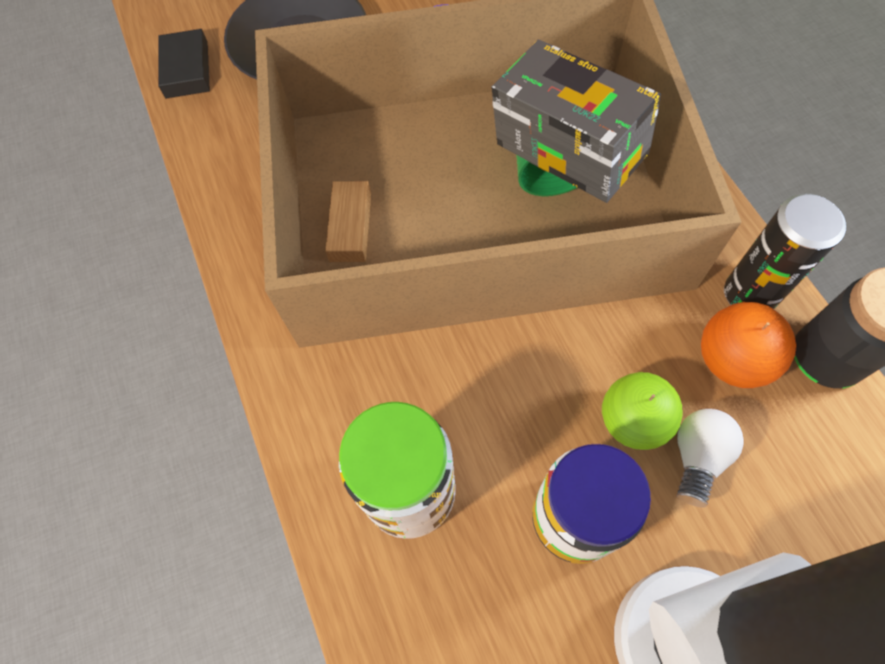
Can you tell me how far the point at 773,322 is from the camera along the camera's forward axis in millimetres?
566

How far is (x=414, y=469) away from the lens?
452 millimetres

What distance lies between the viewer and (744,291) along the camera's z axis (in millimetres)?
617

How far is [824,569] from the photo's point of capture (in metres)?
0.28

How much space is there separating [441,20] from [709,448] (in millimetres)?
487

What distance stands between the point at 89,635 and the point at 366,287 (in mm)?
1121

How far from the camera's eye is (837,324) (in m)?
0.55

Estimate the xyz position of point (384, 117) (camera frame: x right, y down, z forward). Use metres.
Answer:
(-0.068, -0.249, 0.762)

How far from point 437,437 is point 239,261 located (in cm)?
34.6

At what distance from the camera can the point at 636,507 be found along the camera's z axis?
0.46 m

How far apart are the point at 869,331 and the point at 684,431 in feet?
0.53

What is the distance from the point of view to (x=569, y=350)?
25.12 inches

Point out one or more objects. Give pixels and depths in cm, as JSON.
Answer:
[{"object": "bulb", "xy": [706, 452], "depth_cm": 54.8}]

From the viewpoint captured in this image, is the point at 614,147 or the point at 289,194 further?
the point at 289,194

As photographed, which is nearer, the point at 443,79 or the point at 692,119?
the point at 692,119

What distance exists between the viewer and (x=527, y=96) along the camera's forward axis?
1.859 ft

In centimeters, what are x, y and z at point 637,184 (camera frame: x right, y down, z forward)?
(21.0, -15.9, 71.1)

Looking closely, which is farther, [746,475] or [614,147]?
[746,475]
